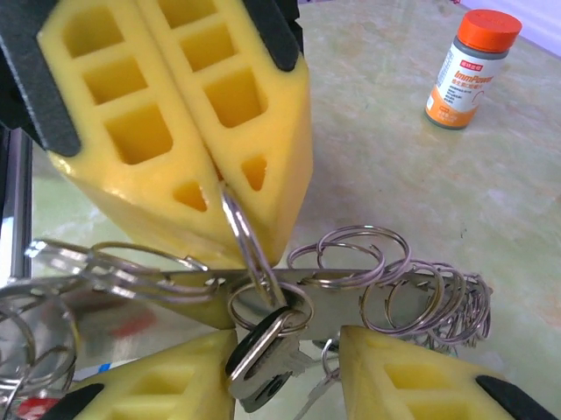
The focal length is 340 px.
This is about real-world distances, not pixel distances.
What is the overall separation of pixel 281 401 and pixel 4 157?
333 mm

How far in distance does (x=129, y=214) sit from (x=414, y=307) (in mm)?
97

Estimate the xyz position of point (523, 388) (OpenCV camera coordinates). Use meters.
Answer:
(0.154, 0.114, 0.217)

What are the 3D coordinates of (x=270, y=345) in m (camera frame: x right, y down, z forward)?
(-0.003, 0.033, 0.084)

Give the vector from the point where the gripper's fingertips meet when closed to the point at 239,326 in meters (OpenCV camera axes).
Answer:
(-0.014, -0.005, 0.001)

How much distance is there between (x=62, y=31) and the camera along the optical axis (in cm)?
6.5

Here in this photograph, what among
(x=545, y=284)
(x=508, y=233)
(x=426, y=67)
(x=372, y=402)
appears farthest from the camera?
(x=426, y=67)

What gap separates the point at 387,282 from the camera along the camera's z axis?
0.346 feet

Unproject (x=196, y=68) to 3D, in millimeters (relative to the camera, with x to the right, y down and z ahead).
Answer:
(-17, -29, 69)

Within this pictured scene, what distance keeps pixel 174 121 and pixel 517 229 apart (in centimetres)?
33.0

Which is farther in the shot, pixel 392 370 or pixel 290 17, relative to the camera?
pixel 290 17

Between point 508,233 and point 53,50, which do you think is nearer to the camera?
point 53,50

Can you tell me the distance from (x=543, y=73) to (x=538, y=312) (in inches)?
15.59

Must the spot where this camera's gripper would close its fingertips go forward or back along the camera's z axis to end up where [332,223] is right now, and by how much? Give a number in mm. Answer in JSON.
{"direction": "forward", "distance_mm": 201}

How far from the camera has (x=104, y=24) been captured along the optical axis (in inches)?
2.65

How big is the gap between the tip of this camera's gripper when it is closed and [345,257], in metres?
0.186

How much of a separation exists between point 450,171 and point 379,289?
0.282 metres

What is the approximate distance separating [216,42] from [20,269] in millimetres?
275

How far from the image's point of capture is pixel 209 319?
0.298ft

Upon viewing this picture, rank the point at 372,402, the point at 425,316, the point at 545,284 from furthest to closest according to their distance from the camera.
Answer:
the point at 545,284
the point at 425,316
the point at 372,402

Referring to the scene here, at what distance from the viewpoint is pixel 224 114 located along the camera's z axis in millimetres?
68

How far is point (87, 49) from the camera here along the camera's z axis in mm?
68

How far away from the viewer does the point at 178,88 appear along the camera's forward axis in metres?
0.063

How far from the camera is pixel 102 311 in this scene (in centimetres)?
8.2

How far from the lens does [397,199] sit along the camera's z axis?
1.031 feet

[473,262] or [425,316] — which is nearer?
[425,316]

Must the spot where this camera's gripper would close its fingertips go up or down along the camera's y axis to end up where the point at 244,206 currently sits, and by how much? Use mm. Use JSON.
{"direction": "up", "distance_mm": 37}
